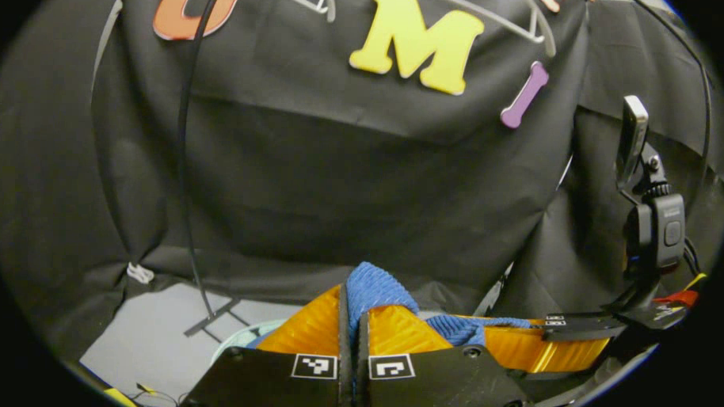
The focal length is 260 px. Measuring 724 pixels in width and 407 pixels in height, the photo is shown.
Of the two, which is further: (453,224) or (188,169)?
(453,224)

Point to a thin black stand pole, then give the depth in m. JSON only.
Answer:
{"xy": [182, 127], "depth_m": 0.412}

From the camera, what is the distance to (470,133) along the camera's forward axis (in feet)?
2.28

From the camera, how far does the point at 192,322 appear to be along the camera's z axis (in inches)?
26.72

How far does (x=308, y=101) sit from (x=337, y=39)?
0.654 ft

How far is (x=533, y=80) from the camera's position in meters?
0.58

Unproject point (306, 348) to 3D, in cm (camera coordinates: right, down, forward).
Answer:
(-2.1, 6.4, 8.1)

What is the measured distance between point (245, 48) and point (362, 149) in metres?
0.44

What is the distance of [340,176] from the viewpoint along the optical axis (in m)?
0.72

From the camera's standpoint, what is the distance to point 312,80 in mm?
548

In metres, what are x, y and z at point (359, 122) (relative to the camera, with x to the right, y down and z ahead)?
(-0.007, -0.240, 0.629)

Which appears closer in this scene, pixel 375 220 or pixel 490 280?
pixel 375 220

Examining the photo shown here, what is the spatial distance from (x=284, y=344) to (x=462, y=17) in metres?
0.79

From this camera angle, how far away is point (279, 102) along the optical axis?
56.8 cm

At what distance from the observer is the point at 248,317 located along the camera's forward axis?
2.623ft

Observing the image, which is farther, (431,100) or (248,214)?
(248,214)

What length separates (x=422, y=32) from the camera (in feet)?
1.61

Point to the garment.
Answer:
(375, 287)

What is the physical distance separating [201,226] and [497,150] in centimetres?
104.0
